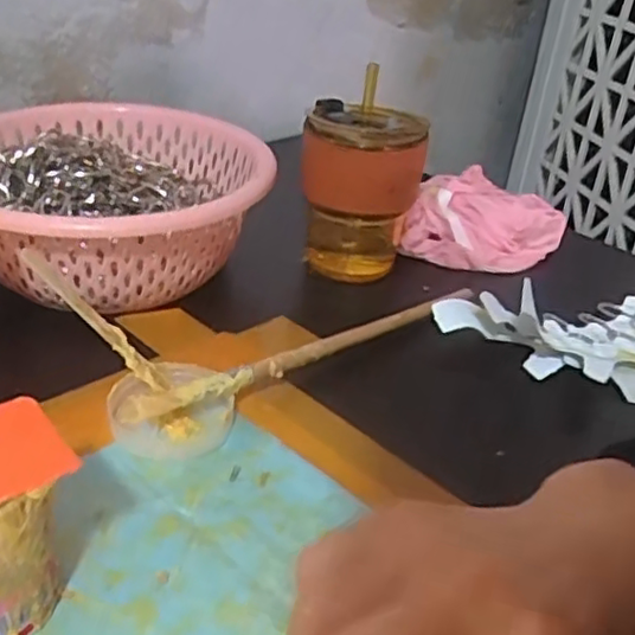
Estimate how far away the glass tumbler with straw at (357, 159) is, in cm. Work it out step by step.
Edges: (371, 62), (354, 282)
Actual size ≈ 16.0 cm
Size in pixels = sqrt((371 - 354)^2 + (282 - 62)^2) = 221 px
Focal length ≈ 750 px
Distance from the camera = focal length * actual size / size in pixels = 750 * 16.0 / 221 = 54.3 cm
